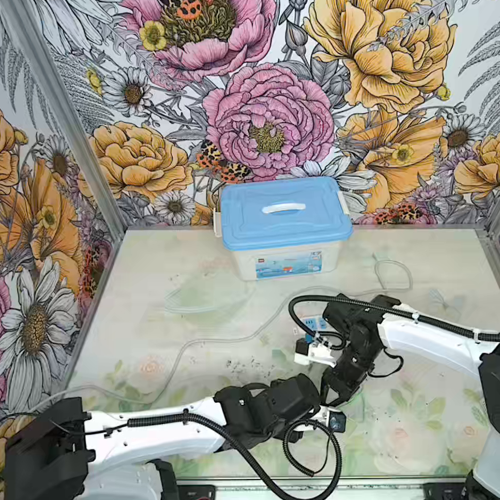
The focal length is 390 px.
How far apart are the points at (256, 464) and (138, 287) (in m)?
0.71
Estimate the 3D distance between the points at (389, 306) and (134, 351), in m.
0.65
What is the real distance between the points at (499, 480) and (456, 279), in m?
0.59
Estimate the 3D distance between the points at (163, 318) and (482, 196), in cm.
99.5
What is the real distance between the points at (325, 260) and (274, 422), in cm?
53.6
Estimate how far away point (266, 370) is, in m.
0.94
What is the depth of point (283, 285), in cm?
108.8
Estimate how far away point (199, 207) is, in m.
1.22
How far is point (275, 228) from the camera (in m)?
1.00
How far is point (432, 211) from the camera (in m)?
1.25
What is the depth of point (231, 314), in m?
1.04
